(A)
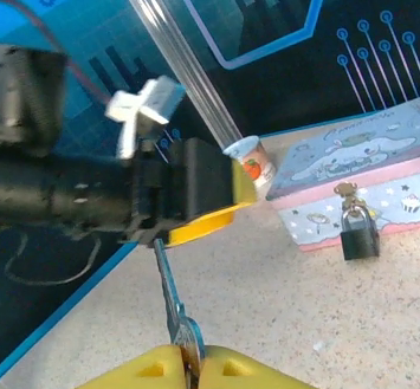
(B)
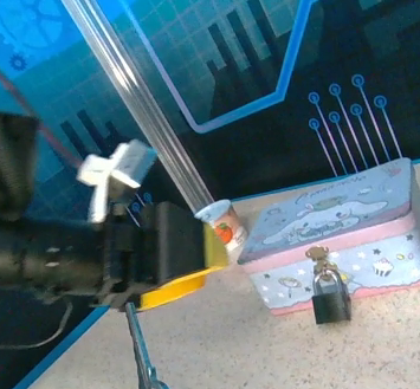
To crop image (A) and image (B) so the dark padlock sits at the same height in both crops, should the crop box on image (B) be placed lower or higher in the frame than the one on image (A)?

Lower

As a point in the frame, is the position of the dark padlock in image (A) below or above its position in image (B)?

Above

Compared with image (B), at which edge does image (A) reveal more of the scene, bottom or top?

Bottom

